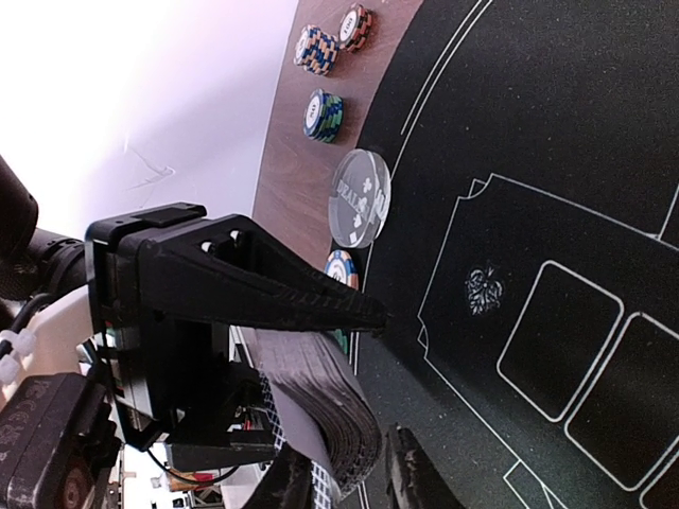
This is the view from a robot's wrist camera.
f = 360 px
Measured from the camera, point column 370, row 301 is 127 millimetres away.
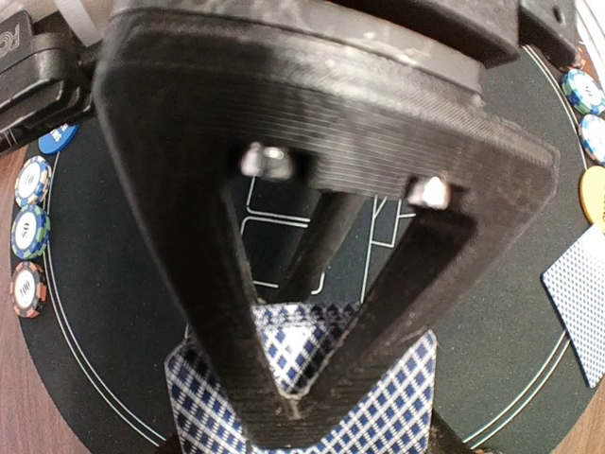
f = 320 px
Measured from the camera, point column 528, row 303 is 144 millimetres away.
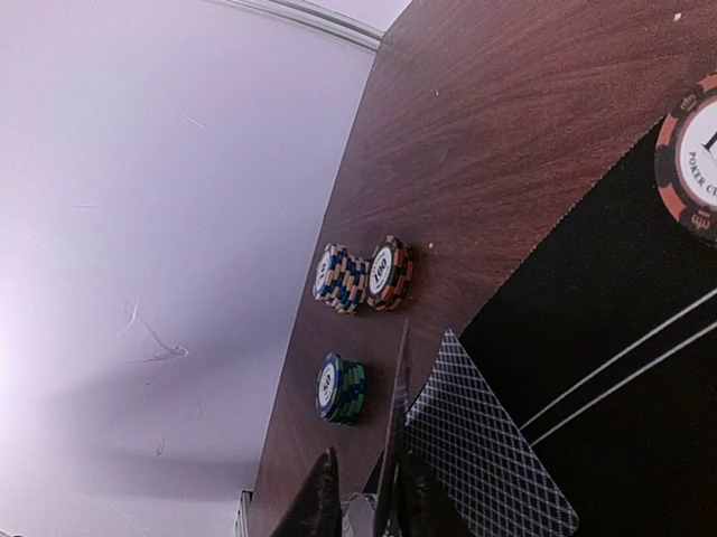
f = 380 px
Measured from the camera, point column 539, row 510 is 76 millimetres away.
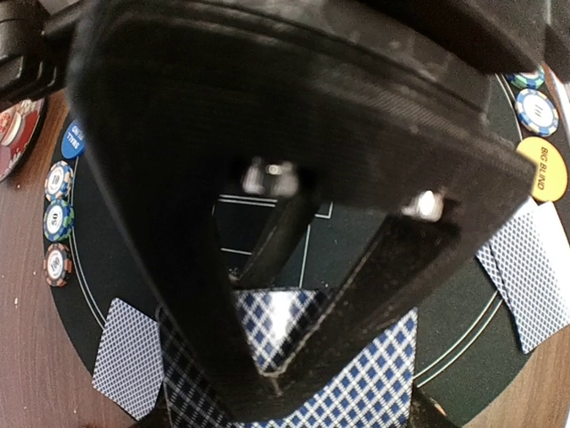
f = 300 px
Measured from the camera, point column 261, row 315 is 61 millimetres away.
